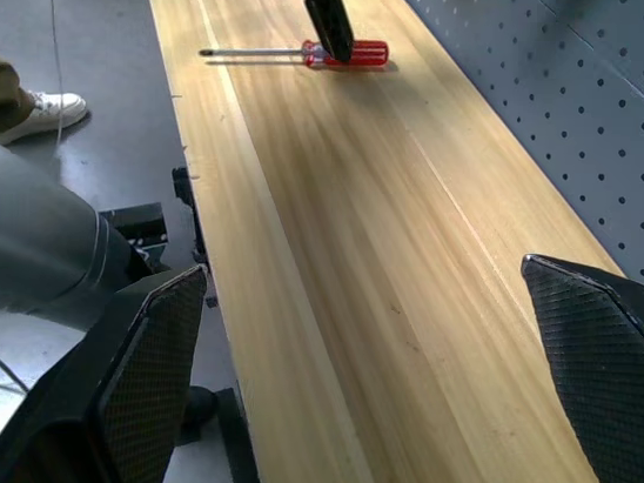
Input: At what distance from the camera does point [212, 220] appear?
Output: 0.326 m
Input: Distance of point [428, 73] from the lens?
Output: 0.470 m
Input: Which is closer: point [349, 331], point [205, 199]?
Output: point [349, 331]
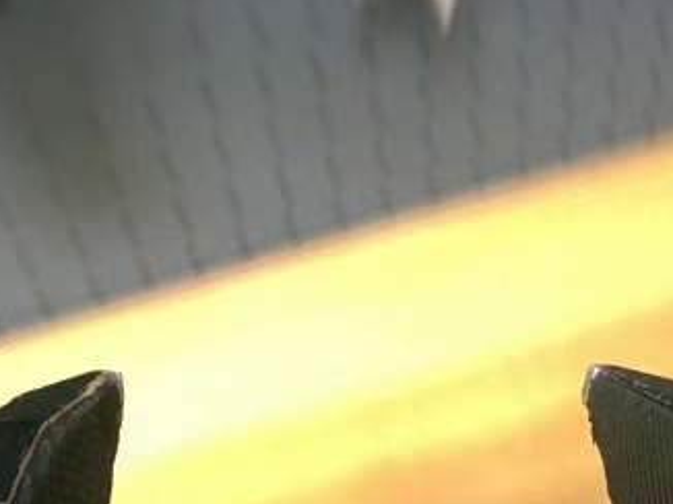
Input: At what distance from the camera does point [387, 56] appear?
Output: 0.365 m
Input: Distance of point [118, 197] from the lens?
Output: 0.357 m
Input: Which is closer: point [25, 306], point [488, 463]?
Output: point [488, 463]
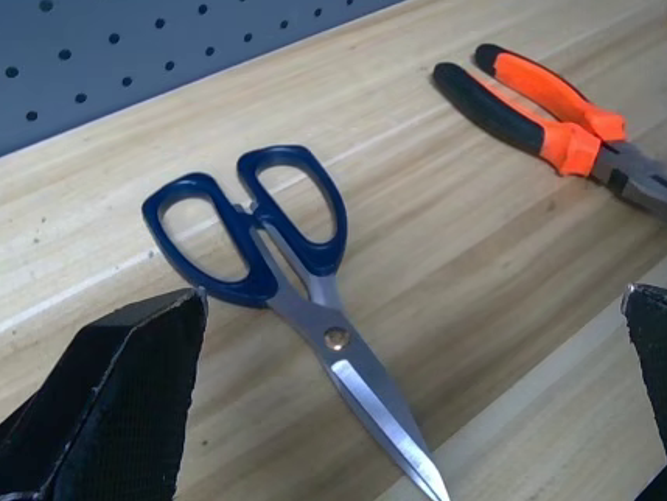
Input: At what distance from the camera does point [405, 302] appear?
Output: 0.247 m
Input: Distance of point [403, 389] from the lens?
Output: 0.223 m
Input: Which is closer: point [464, 217], point [136, 324]?
Output: point [136, 324]
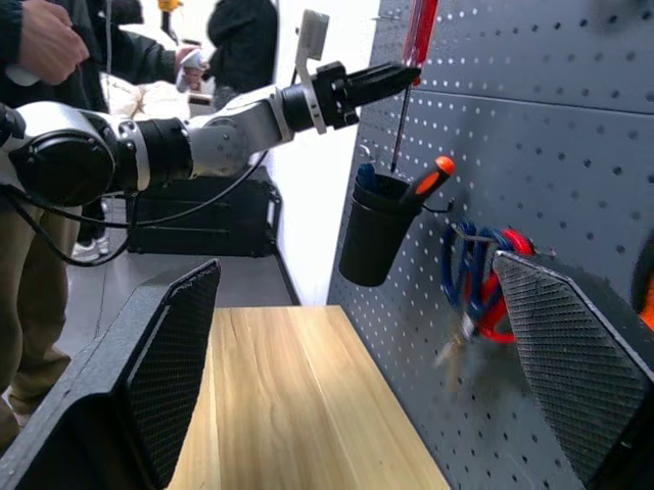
Input: At what distance from the camera does point [125, 336] appear?
Output: 0.065 m
Input: Distance of point [362, 137] from the lens?
Output: 0.685 m
Input: Which is closer: point [134, 324], point [346, 407]?
Output: point [134, 324]
